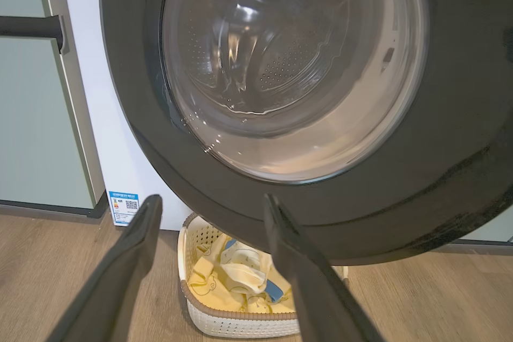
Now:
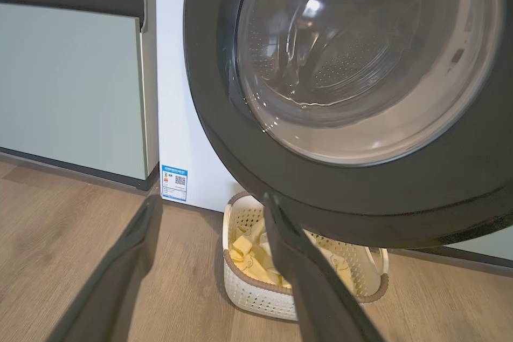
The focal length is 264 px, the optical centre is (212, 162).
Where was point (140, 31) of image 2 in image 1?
[60, 52]
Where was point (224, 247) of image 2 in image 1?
[181, 277]
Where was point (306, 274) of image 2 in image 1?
on the gripper
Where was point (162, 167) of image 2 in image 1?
[110, 194]
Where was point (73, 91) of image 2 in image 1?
out of view
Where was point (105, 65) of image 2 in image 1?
[26, 92]
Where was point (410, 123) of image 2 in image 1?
[352, 124]
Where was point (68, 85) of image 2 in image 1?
out of view
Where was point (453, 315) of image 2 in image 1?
[416, 301]
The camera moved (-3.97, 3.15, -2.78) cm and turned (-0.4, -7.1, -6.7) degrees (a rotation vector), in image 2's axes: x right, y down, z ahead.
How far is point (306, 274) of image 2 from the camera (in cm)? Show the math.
Same point in image 1: it moves with the camera, so can't triangulate
Depth by eye ~ 6.7 cm
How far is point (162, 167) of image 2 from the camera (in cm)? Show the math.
Same point in image 1: (110, 194)
Lens distortion: small
With the camera's turn undone = (110, 194) rotated by (0.4, 7.1, 6.7) degrees = (143, 181)
Disparity in x = 143 - 162 = -19 px
Pixels from centre = 143 - 212 = -69 px
Depth = (focal length * move right - pixels from centre * move ahead) / disparity = (264 * (-3.97) - (-69) * (-2.78)) / (-19) = (-1048.08 - 191.82) / (-19) = -1239.9 / (-19) = 65.3 cm
